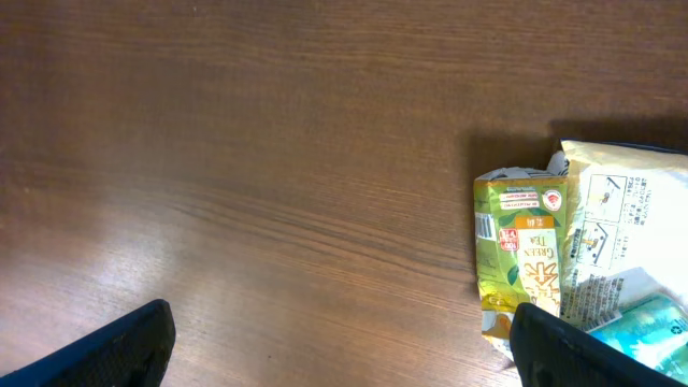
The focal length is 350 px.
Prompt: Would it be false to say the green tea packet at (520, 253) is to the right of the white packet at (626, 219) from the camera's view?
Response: Yes

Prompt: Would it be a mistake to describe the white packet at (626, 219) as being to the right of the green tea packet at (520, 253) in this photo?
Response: No

